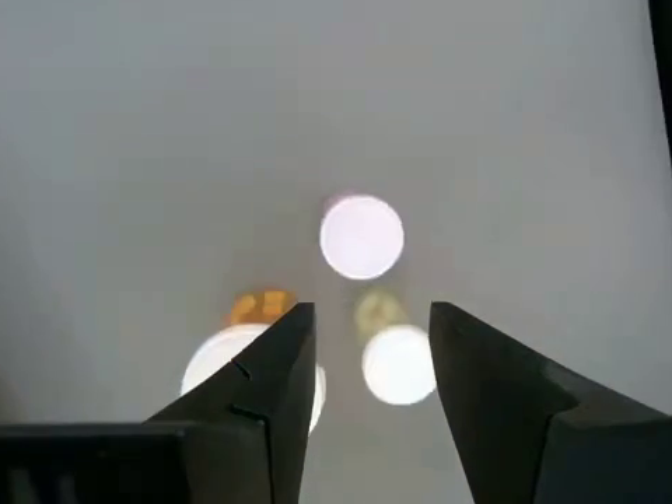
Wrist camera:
Prompt: The spot at pixel (256, 240) is how far from the camera?
Response: 20.4 centimetres

Prompt: I'd like to know how much farther the spot at pixel (457, 457) is than the spot at pixel (77, 458) from where the camera is.
Response: 19.6 centimetres

Prompt: The spot at pixel (571, 28) is how far from the camera?
Response: 19.6 centimetres

Prompt: Depth comparison between the spot at pixel (3, 417) and the spot at pixel (496, 440): which is farther?
Response: the spot at pixel (3, 417)

Prompt: How far does the spot at pixel (350, 438) lie from the point of view of this shot?
Response: 22.4 centimetres

